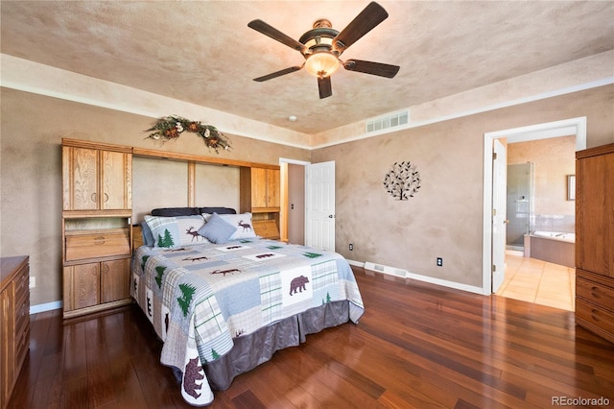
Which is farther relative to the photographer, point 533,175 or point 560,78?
point 533,175

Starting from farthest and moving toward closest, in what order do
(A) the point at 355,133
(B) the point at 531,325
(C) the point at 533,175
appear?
1. (C) the point at 533,175
2. (A) the point at 355,133
3. (B) the point at 531,325

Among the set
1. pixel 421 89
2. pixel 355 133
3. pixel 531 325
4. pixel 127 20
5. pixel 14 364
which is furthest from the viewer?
pixel 355 133

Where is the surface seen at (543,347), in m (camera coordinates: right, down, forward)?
(1.98, 1.19, 2.14)

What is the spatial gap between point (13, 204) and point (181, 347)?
272 cm

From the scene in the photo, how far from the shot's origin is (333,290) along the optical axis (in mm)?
2451

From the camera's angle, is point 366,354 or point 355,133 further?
point 355,133

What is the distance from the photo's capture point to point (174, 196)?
12.5 ft

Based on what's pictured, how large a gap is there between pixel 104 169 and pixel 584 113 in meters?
5.24

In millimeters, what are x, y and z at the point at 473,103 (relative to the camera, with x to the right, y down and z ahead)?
(2219, -1349, 3410)

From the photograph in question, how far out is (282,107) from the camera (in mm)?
3955

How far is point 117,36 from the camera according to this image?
2299mm

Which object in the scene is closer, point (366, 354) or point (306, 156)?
point (366, 354)

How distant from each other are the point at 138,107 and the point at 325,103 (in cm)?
256

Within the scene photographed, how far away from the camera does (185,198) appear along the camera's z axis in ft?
12.8

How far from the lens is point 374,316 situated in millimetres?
2734

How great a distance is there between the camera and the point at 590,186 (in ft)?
7.96

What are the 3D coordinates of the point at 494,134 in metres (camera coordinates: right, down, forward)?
(2.41, -0.89, 3.28)

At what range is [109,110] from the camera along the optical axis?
10.5 ft

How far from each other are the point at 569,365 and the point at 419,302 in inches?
52.4

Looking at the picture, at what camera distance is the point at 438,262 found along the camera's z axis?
12.3 ft

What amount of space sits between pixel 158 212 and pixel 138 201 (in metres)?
0.34

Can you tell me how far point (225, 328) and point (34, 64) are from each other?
354cm
